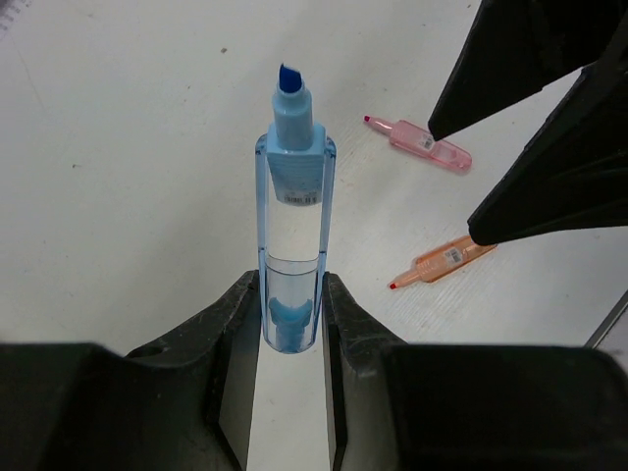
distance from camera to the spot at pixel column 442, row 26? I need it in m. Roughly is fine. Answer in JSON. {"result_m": 0.41}
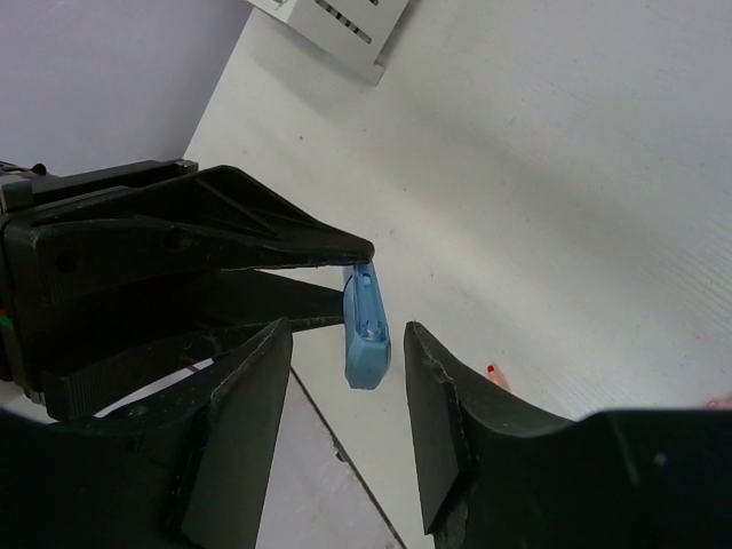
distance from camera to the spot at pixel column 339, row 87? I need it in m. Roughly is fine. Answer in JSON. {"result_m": 0.53}
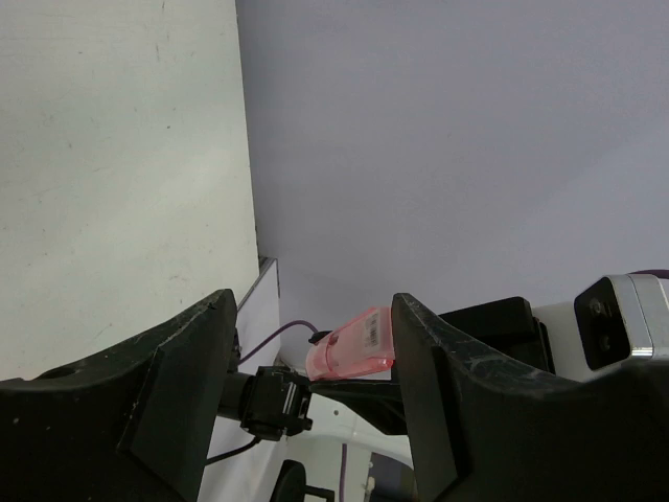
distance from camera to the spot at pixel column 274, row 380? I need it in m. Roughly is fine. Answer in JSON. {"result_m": 0.52}
